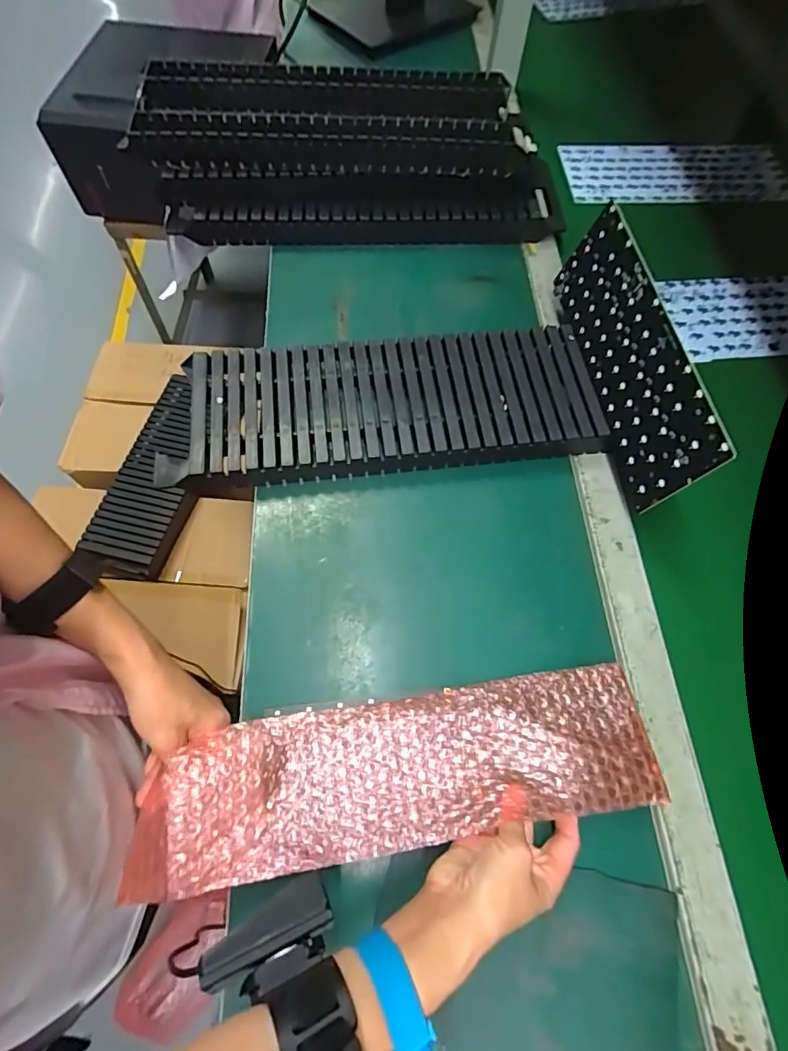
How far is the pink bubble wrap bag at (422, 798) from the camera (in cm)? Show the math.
Endpoints: (135, 826), (643, 723)
Actual span ≈ 36.3 cm
Apparent span = √((643 − 135)² + (826 − 723)²) = 518 px
Focal length ≈ 490 px
Depth = focal length × actual span ÷ apparent span = 490 × 36.3 ÷ 518 = 34.3 cm
